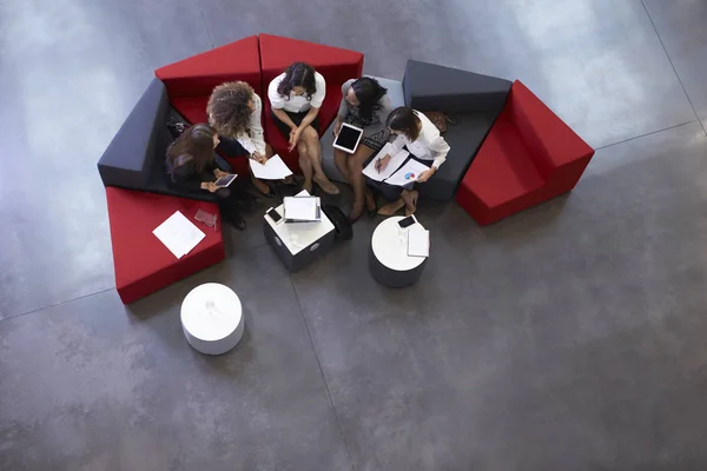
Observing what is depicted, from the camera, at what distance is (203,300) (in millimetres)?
4488

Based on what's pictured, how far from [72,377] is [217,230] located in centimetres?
140

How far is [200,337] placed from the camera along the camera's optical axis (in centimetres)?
440

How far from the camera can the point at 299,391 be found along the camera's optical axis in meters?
4.62

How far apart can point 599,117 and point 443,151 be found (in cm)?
184

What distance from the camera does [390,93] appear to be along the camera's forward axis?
5.25 meters

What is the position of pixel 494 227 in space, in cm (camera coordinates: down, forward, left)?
(-6, 526, -112)

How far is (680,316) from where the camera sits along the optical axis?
16.5ft

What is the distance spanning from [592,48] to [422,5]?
161 cm

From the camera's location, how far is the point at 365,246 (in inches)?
202

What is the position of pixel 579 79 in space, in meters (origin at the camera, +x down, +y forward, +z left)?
(-1.40, 5.93, -2.02)

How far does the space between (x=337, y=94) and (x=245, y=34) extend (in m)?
1.22

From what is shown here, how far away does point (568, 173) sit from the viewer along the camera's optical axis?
16.8ft

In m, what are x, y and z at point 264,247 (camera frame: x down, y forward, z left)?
(0.09, 5.06, 0.68)

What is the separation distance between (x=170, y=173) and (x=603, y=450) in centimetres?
357

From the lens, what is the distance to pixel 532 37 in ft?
20.0

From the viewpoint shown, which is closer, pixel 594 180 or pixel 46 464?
pixel 46 464

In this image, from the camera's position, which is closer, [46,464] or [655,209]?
[46,464]

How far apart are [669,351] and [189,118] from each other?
13.2ft

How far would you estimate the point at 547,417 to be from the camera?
184 inches

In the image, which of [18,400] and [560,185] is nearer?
[18,400]
